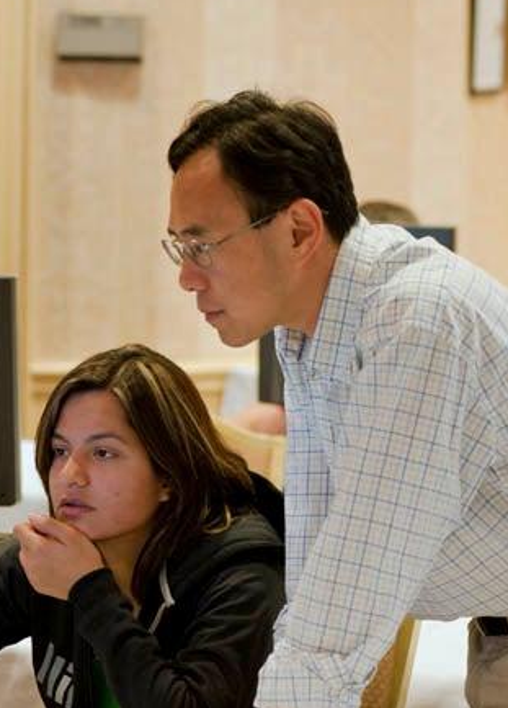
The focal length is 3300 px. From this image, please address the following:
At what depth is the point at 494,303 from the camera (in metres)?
3.74

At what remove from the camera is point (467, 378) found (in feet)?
11.9

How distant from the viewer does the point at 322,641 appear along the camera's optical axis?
12.0ft

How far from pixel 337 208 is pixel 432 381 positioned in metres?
0.36

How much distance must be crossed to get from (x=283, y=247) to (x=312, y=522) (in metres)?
0.38

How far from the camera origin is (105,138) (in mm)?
10938

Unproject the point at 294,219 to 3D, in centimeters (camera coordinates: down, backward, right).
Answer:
(-16, -383, 5)

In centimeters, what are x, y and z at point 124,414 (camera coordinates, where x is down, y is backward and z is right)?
(9, -465, -18)

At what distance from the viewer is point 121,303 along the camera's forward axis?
11080mm

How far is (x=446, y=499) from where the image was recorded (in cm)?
363

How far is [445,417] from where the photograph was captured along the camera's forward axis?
11.8 feet

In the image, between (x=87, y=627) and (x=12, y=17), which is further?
(x=12, y=17)

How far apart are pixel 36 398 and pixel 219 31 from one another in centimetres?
144

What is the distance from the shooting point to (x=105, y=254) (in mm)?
11044

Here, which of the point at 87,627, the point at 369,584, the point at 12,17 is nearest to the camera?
the point at 369,584

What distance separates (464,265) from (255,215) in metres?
0.25

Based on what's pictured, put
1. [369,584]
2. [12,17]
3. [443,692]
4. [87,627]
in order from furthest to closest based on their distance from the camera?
[12,17]
[443,692]
[87,627]
[369,584]

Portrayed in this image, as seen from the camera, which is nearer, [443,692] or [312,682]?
[312,682]

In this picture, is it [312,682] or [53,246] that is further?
[53,246]

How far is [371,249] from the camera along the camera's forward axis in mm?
3838

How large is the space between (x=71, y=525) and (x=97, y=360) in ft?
0.98

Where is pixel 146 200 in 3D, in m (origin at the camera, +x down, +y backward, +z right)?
(-0.51, -11.05, -0.36)

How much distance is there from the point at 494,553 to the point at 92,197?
23.7ft
